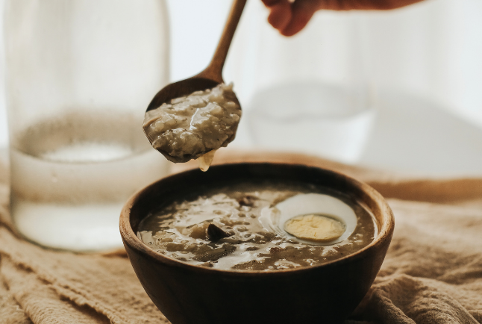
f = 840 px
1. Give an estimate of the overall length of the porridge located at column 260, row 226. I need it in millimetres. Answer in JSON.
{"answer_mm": 129}
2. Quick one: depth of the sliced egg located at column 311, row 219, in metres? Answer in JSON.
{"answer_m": 0.46}
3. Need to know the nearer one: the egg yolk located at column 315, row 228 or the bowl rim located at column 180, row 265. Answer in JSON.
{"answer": "bowl rim"}
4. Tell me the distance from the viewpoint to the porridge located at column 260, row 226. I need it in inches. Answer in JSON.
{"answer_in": 18}
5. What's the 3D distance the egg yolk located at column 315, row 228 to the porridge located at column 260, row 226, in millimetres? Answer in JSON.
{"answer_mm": 30}
